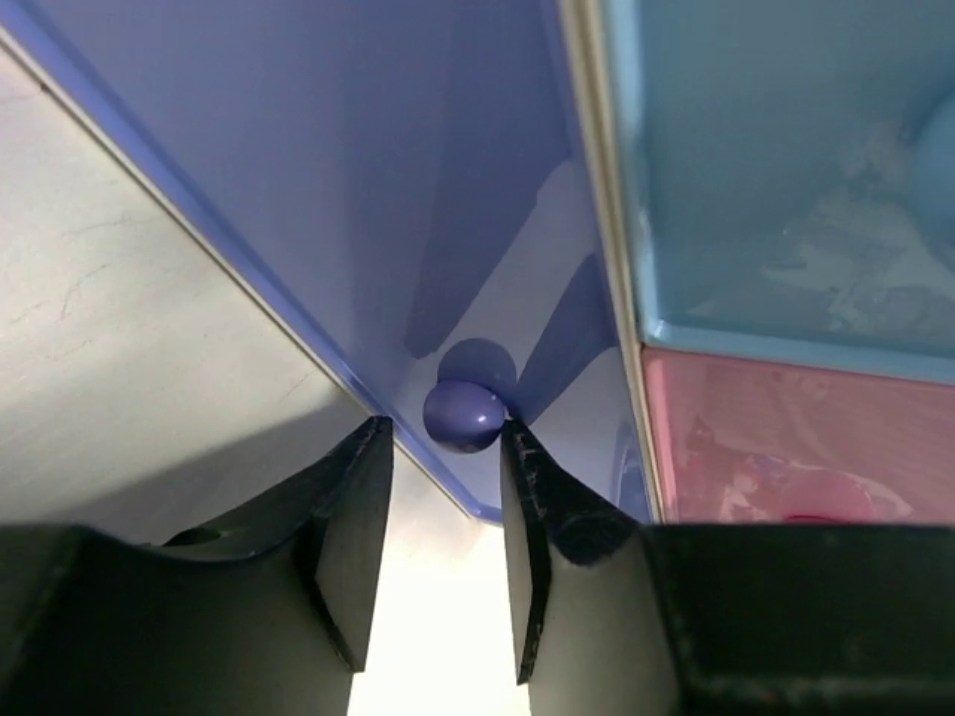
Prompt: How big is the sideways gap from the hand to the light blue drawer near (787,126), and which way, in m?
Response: It comes to 0.039m right.

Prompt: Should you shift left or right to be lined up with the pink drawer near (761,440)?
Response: Confirmed: right.

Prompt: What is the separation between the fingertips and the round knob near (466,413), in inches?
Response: The round knob near (466,413) is 0.5in away.

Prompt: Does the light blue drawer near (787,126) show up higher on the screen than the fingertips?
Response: Yes.

